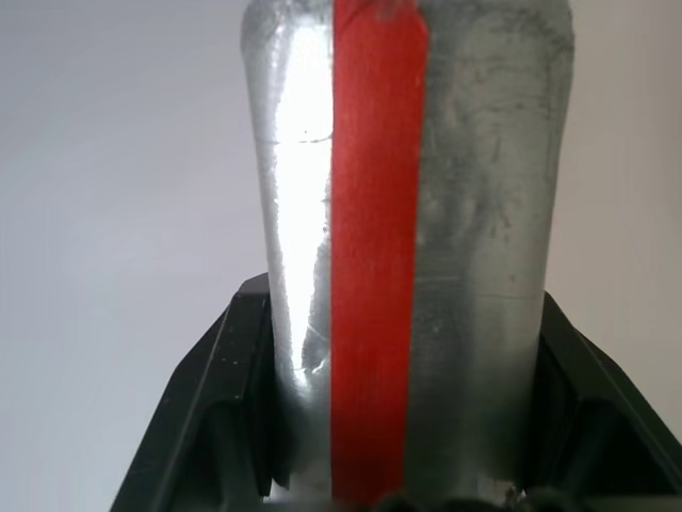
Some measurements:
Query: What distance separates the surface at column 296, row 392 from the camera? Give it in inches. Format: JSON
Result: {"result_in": 2.5}
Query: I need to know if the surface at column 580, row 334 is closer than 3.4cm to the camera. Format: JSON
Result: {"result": false}
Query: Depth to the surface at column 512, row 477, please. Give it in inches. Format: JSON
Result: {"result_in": 2.6}
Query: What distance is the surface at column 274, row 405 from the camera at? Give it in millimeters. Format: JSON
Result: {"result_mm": 68}
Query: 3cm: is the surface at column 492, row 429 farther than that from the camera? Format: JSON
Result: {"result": true}
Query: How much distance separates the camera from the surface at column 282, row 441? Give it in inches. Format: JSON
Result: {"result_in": 2.6}
